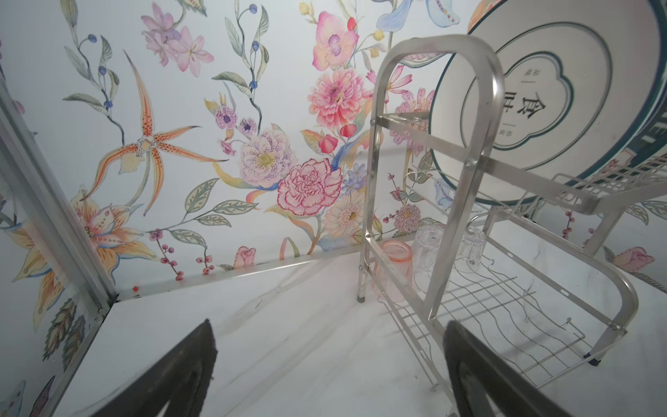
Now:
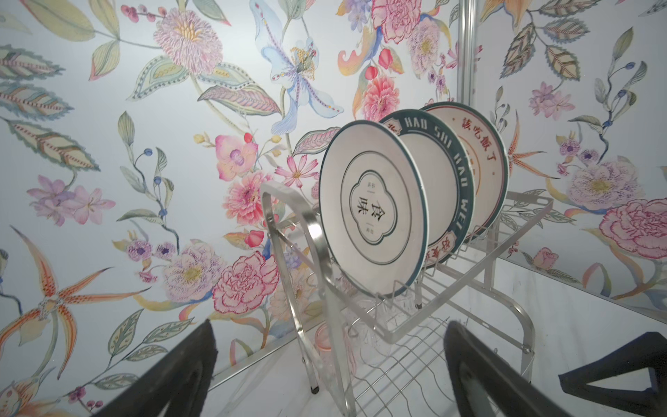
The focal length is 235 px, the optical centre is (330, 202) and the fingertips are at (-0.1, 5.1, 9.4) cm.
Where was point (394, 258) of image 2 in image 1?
[547, 159]
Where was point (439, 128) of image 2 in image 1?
out of view
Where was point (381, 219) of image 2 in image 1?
[535, 116]
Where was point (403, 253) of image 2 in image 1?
[568, 150]
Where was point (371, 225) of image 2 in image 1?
[510, 125]
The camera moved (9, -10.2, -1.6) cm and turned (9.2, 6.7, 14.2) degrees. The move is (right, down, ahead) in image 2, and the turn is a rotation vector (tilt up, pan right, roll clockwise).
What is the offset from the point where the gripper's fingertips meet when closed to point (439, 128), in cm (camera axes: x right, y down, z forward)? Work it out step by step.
Same point in image 1: out of view, so can't triangulate
Estimated depth: about 26.3 cm
Right of the camera: about 12.3 cm
Down from the camera: about -7.8 cm
From the fingertips = (right, down, depth) - fingertips = (12.3, -7.8, 26.3) - (-0.1, 5.1, 9.4) = (12.4, -12.9, 16.9) cm
Would closing now pinch that exact spot? no
